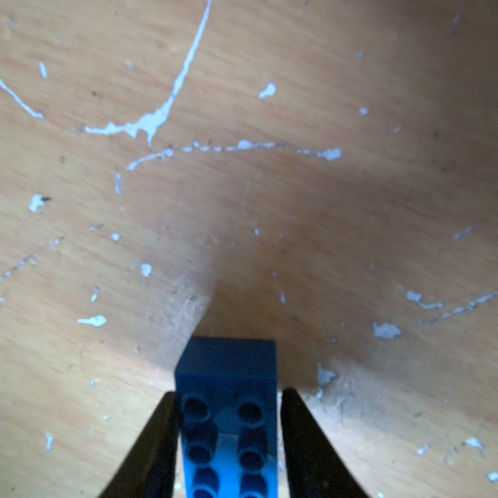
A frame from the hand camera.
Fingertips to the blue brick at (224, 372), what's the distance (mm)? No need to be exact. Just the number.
19
